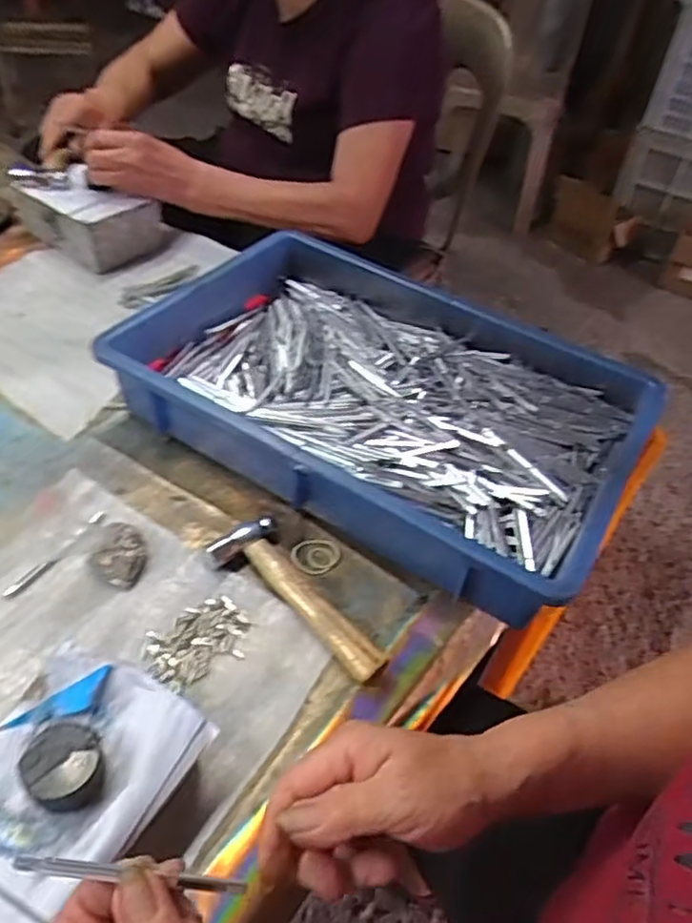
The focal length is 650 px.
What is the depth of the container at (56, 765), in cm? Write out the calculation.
Edges: (63, 719), (63, 813)
Real size ≈ 4.9 cm
Apparent size = 813 − 719 = 94 px
Distance = focal length × real size / apparent size = 650 × 4.9 / 94 = 33.9 cm
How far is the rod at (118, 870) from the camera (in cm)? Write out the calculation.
Edges: (11, 862), (247, 888)
Real size ≈ 9.2 cm
Apparent size = √((247 − 11)² + (888 − 862)²) = 237 px
Distance = focal length × real size / apparent size = 650 × 9.2 / 237 = 25.2 cm
